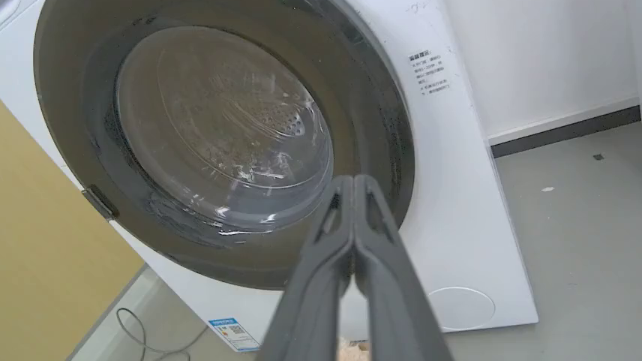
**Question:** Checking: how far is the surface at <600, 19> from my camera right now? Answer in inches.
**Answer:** 28 in

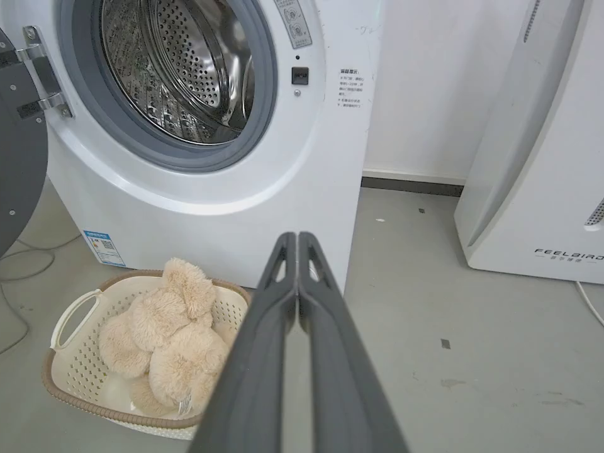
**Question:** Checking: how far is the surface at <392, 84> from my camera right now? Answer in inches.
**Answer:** 33 in

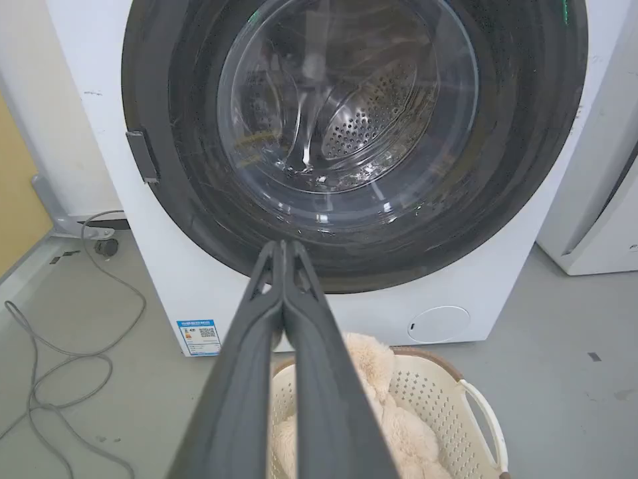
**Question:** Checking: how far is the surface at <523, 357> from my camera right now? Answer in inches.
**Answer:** 27 in

